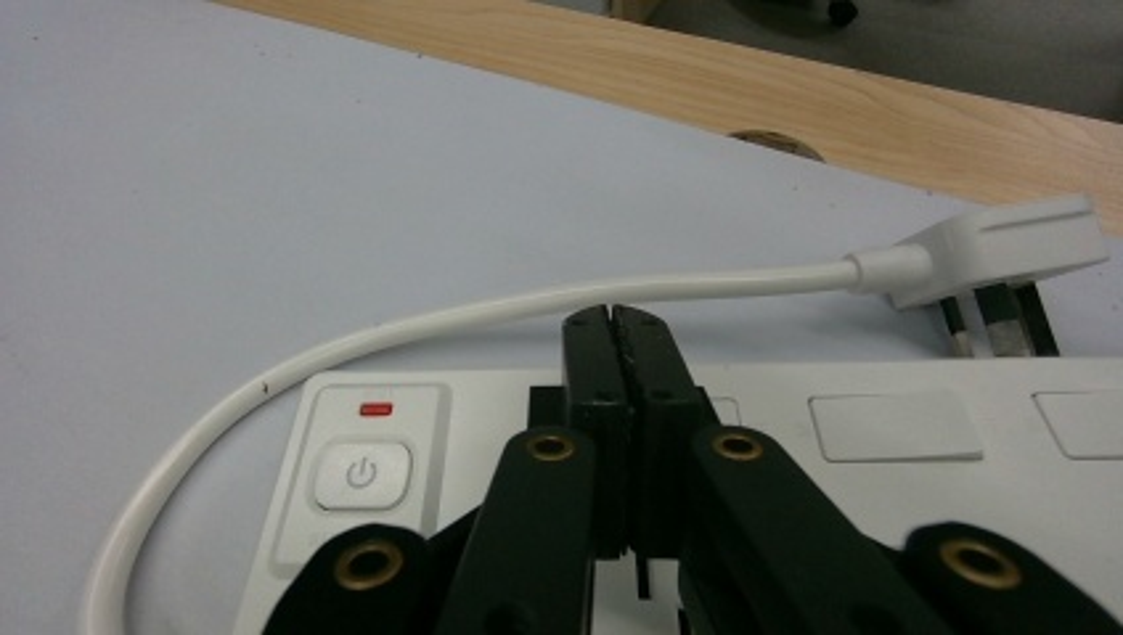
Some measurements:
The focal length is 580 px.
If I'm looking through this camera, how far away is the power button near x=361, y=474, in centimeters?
About 10.9 cm.
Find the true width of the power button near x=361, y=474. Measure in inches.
roughly 0.5 in
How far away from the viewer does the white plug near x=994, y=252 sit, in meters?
Approximately 0.127 m.
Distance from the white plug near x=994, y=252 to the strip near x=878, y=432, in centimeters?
They're about 5.3 cm apart.
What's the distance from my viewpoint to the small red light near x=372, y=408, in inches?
Roughly 4.6 in.
